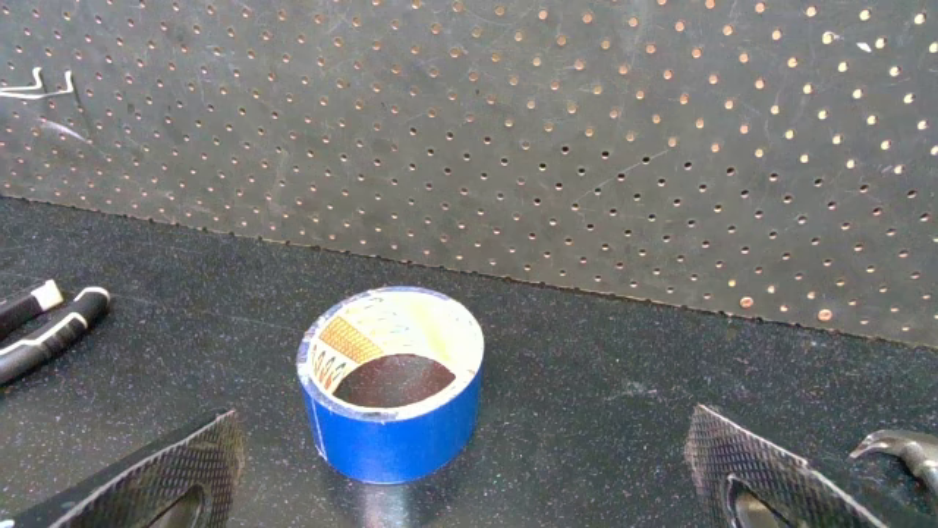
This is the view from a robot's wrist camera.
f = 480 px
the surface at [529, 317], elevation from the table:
0 inches
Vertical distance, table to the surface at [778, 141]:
5 inches
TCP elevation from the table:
5 inches
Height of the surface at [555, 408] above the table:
0 inches
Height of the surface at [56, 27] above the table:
6 inches
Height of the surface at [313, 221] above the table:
1 inch
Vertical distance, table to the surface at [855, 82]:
6 inches
